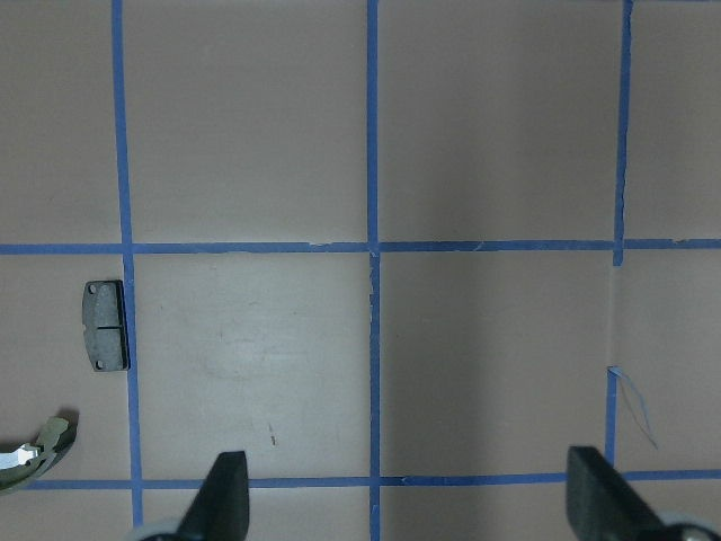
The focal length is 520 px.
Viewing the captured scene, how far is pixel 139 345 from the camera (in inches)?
20.39

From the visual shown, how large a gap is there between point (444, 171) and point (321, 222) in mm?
129

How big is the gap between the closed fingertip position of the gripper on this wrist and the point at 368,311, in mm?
360

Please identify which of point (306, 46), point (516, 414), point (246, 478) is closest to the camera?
point (246, 478)

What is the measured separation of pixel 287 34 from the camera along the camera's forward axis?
494 millimetres

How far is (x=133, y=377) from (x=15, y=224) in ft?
0.611

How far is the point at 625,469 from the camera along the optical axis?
539mm

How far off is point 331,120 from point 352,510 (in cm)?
39.3

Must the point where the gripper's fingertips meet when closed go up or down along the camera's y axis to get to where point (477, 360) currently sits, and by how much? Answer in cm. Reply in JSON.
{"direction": "down", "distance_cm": 3.1}

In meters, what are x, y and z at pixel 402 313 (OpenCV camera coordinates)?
(0.039, 0.041, 0.520)

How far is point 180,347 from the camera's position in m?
0.519

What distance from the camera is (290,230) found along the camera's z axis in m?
0.511

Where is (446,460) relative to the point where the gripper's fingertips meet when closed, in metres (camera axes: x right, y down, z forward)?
(0.073, 0.135, 0.374)

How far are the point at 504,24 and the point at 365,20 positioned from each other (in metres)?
0.132

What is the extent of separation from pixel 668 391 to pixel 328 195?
0.399 m

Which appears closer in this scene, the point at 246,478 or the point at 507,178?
the point at 246,478

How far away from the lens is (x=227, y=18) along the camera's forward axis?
492 millimetres

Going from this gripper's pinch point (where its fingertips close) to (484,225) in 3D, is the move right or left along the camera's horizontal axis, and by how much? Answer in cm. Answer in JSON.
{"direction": "right", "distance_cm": 10.7}

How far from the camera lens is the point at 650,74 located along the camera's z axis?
1.655 ft

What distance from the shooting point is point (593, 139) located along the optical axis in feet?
1.669

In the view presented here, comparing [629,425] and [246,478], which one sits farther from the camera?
[629,425]

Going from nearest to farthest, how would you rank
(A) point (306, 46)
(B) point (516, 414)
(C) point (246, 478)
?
(C) point (246, 478) < (A) point (306, 46) < (B) point (516, 414)

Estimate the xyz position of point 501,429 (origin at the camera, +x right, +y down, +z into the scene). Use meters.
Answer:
(0.141, 0.160, 0.533)

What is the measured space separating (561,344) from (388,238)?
205 millimetres

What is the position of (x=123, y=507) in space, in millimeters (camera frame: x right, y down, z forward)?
(-245, 240, 532)

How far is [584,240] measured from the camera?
517 mm
